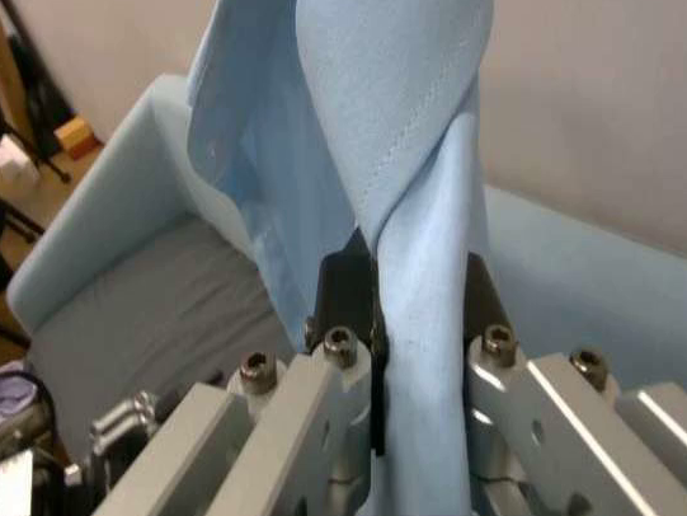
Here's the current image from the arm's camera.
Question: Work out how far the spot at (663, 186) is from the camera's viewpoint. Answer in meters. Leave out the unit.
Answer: 0.52

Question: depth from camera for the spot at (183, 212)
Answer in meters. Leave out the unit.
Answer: 1.54

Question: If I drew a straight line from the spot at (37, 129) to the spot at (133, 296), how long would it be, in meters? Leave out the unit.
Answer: 2.74

